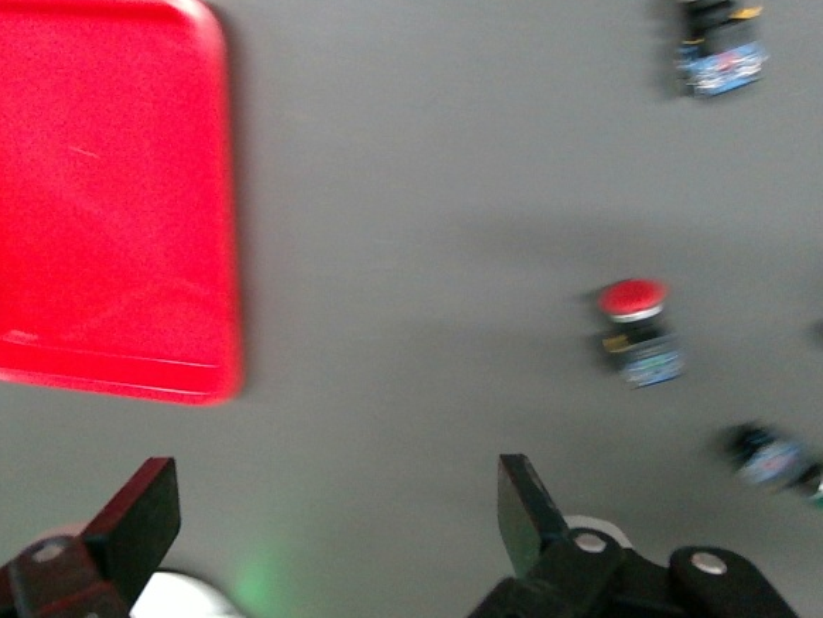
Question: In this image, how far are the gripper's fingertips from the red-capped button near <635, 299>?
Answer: 31.8 centimeters.

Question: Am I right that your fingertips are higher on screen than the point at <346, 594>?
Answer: Yes.

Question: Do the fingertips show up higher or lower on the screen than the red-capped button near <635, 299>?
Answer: Lower.

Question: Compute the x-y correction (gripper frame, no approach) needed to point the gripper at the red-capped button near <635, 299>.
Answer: 20.3 centimeters to the right and 3.0 centimeters up.

